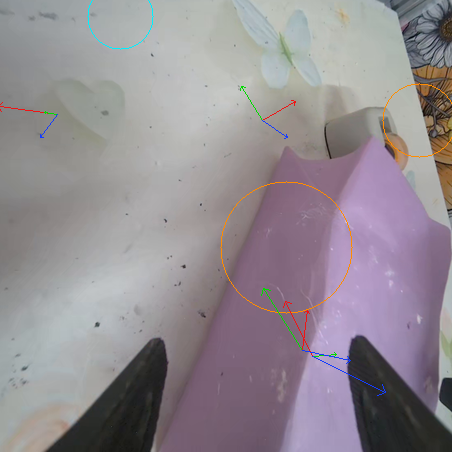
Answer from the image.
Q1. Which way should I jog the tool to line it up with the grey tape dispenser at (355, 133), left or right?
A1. Hmm, right.

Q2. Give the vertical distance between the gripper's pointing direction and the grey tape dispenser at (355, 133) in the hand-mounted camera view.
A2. Move 2.1 cm up.

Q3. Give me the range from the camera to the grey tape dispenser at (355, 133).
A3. Somewhere near 26.6 cm.

